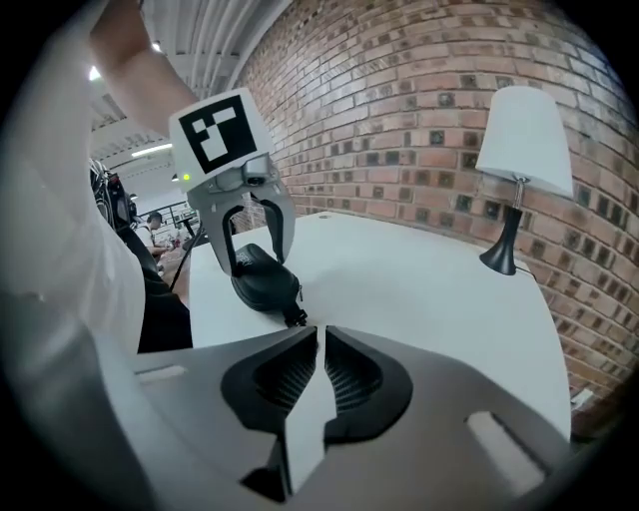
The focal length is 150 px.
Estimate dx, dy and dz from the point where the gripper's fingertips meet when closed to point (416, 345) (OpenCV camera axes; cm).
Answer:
(10.9, 4.6, 2.5)

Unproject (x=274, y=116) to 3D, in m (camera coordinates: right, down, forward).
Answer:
(-0.322, -0.936, 0.791)

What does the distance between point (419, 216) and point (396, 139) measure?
26.4 cm

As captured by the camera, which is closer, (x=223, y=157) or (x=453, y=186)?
(x=223, y=157)

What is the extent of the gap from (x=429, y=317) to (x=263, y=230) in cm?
52.5

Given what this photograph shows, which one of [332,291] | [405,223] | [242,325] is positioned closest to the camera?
[242,325]

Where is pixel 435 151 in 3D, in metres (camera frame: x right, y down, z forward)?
(0.330, -0.297, 0.324)

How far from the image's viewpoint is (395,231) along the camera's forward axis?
1.476 feet

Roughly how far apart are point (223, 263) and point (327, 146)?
67.8 centimetres

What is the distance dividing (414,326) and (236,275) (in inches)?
9.19

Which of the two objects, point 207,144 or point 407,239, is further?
point 407,239

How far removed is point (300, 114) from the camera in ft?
2.086

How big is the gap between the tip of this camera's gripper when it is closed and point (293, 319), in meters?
0.065

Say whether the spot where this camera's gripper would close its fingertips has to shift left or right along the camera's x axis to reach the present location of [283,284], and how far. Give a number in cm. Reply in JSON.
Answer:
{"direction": "left", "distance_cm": 3.7}

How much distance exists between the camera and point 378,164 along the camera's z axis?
1.552 feet

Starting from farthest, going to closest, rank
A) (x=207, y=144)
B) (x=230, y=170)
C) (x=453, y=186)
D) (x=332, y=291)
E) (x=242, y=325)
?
(x=453, y=186) > (x=332, y=291) > (x=242, y=325) > (x=230, y=170) > (x=207, y=144)

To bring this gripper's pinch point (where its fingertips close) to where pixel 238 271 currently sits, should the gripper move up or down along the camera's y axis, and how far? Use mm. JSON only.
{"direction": "up", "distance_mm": 29}

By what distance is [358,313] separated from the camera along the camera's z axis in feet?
0.596

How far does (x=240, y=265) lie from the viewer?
0.189 meters

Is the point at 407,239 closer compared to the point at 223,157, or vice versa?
the point at 223,157

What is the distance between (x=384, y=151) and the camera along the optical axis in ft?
1.436

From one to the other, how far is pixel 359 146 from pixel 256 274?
0.586m

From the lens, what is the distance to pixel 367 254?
32.4 centimetres

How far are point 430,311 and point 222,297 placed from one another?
30.8 cm

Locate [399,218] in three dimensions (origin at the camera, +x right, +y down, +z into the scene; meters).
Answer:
(0.276, -0.127, 0.492)

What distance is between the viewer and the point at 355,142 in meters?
0.500

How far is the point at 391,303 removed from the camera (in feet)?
0.627
